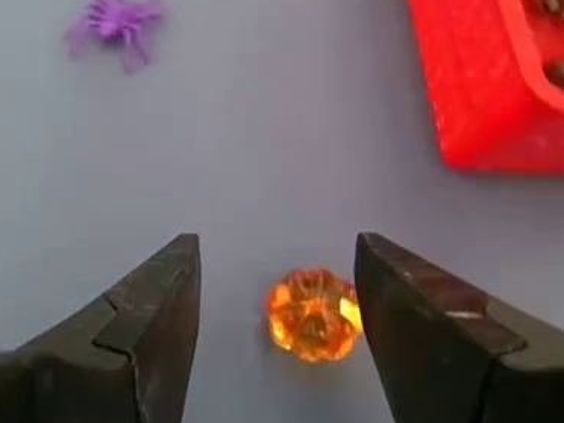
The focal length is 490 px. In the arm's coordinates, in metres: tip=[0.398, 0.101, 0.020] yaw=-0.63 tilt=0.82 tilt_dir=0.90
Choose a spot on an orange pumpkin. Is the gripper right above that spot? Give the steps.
Orange pumpkin: pixel (313, 316)
Going straight down, the gripper lands at: (263, 291)
Gap right in the picture ≈ 0.011 m
Gap up in the picture ≈ -0.008 m
Picture right, in the arm's axes = (cos(yaw), sin(yaw)) = (cos(-0.63), sin(-0.63)) = (0.808, -0.589)
Picture up, in the arm's axes = (-sin(yaw), cos(yaw)) = (0.589, 0.808)
Move = gap right × picture right + gap up × picture up = 0.011 × (0.808, -0.589) + (-0.008) × (0.589, 0.808) = (0.004, -0.013) m
Target = tip + move = (0.398, 0.101) + (0.004, -0.013) = (0.402, 0.088) m
Distance to move = √(0.004² + (-0.013)²) = 0.014 m
Lined up (within 0.02 m)? 0.014 < 0.02, so yes
